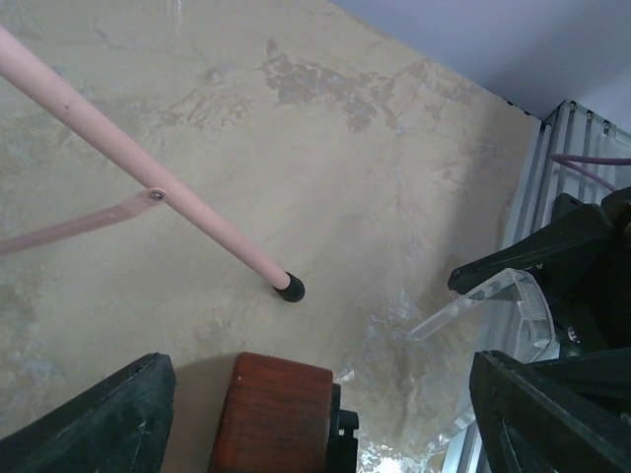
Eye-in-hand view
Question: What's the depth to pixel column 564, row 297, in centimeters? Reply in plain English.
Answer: Pixel column 564, row 297 lies at roughly 22.3 centimeters from the camera.

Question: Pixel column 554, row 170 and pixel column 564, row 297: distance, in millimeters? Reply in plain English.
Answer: Going straight from pixel column 554, row 170 to pixel column 564, row 297 covers 338 millimeters.

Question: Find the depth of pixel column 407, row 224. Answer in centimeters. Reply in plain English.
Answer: The camera is separated from pixel column 407, row 224 by 38.7 centimeters.

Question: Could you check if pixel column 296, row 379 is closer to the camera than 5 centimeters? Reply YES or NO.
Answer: NO.

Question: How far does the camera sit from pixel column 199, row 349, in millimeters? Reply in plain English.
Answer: In camera coordinates, pixel column 199, row 349 has a depth of 276 millimeters.

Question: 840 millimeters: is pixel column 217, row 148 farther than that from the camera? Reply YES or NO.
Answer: NO.

